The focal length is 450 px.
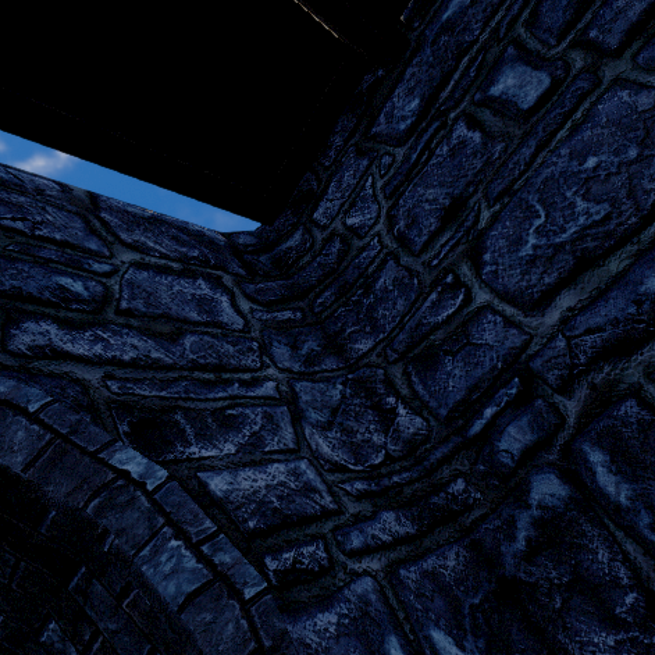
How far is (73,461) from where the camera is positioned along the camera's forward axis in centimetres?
144

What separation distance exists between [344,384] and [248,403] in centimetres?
77

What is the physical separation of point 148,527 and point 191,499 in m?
0.18

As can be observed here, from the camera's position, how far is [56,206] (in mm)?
2662

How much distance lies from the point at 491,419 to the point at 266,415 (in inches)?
47.5

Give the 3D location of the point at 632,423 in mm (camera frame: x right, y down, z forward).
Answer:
(1346, 421, 1990)

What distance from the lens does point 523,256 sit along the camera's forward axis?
2.40m

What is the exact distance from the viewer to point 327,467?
227 cm

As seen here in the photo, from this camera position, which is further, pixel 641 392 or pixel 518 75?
pixel 518 75

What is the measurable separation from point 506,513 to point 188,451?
5.25 feet

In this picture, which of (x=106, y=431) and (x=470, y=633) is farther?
(x=470, y=633)

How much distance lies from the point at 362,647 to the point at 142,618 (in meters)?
0.80

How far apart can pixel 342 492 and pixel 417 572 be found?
1.57 ft

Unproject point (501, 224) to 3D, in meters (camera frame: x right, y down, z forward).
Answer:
(0.98, -0.58, 2.50)

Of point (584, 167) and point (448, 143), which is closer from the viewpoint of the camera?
point (584, 167)

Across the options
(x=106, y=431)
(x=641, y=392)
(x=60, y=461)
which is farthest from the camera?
(x=641, y=392)

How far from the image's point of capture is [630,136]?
2111mm

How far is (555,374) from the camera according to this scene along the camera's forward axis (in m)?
2.23

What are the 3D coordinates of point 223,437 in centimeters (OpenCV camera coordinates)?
(-47, 49, 202)

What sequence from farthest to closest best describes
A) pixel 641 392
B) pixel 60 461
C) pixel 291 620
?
1. pixel 641 392
2. pixel 291 620
3. pixel 60 461

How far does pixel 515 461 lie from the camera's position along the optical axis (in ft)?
7.59

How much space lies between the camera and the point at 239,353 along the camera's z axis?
2592 millimetres

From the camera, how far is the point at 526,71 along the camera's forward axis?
2.50m
